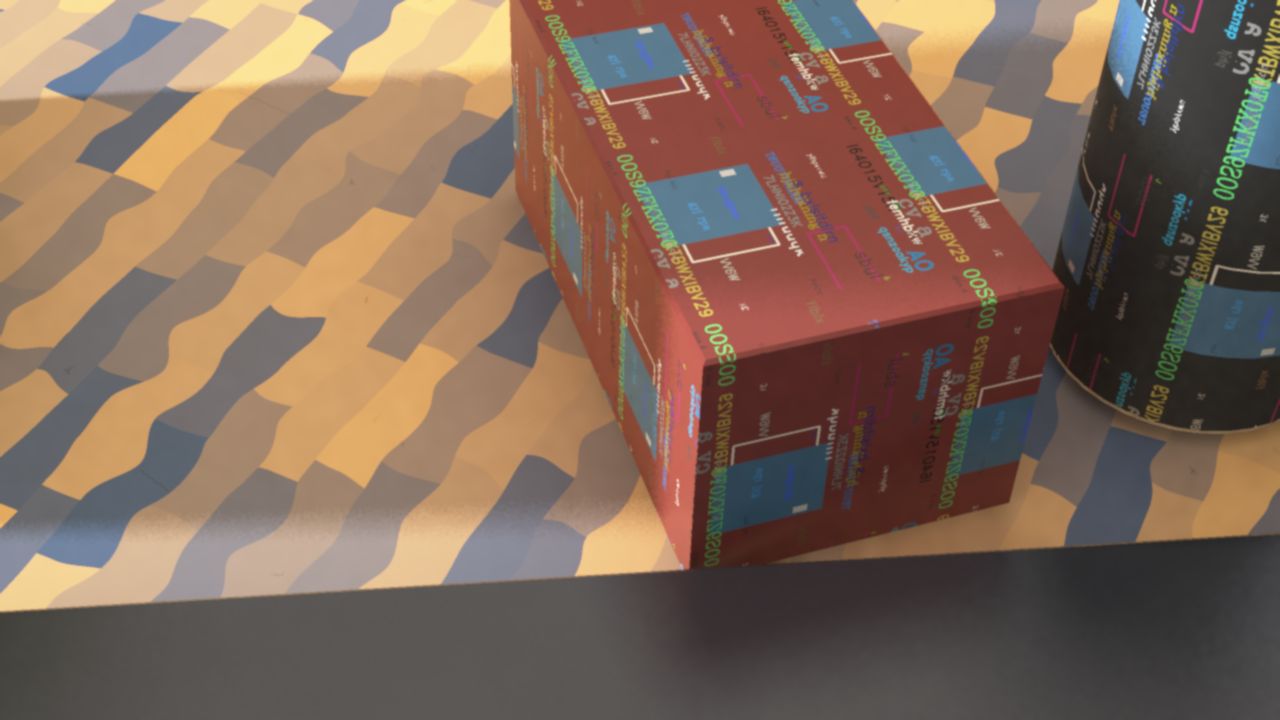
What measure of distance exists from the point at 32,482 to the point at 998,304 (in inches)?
8.31

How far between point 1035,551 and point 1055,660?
2.7cm

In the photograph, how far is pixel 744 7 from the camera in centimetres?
41.3

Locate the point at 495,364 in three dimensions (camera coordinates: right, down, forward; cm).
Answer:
(-3.4, 0.1, 42.1)

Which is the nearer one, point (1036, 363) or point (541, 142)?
point (1036, 363)

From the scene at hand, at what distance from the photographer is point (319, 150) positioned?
47.7 cm

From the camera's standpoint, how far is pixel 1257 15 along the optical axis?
1.088 ft

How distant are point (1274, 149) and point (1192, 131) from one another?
0.052ft

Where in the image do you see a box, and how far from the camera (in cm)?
[777, 269], 34.8 cm

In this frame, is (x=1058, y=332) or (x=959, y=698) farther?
(x=1058, y=332)

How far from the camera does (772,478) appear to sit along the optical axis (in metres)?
0.359

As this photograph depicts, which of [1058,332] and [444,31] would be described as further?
[444,31]

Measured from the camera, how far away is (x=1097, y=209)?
1.273 ft

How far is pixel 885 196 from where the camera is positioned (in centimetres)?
36.5

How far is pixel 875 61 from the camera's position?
1.308 ft

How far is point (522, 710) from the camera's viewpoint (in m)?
0.338

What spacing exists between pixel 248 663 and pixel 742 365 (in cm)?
11.1

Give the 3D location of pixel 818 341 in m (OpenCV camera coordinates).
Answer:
(0.034, -0.003, 0.335)
